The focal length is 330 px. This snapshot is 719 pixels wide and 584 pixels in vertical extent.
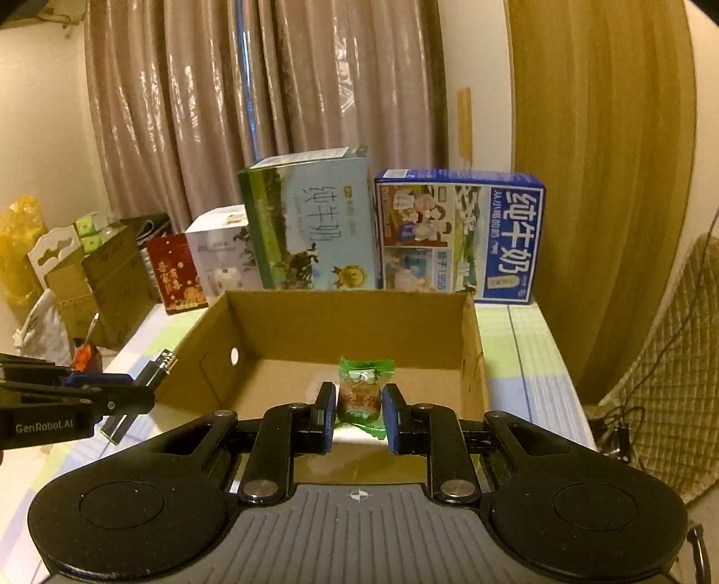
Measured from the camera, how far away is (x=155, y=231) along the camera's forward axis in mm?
1325

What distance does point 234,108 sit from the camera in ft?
3.949

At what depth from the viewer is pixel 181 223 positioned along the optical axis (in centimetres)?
145.3

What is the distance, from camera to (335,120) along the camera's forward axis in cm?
120.7

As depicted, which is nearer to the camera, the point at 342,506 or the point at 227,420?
the point at 342,506

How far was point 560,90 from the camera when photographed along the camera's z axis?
423 mm

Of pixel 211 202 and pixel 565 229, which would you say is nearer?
pixel 565 229

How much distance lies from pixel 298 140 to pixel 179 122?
0.587 m

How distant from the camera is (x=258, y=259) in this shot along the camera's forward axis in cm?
55.2

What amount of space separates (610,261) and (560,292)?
145 millimetres

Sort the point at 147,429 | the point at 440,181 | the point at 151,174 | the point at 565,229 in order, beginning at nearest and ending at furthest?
the point at 147,429
the point at 440,181
the point at 565,229
the point at 151,174

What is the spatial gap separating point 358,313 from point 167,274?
42.3 centimetres

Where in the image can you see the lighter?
[155, 368]

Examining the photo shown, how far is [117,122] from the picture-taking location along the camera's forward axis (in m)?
1.244

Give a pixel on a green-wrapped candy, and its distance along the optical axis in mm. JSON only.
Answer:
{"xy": [361, 393], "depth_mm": 132}

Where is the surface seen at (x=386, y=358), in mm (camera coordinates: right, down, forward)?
(38, 66, 460)

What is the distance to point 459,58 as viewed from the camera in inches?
29.77

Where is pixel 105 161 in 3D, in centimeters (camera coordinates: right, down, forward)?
(-140.0, -82.6, 133.1)

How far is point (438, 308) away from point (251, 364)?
0.291 m
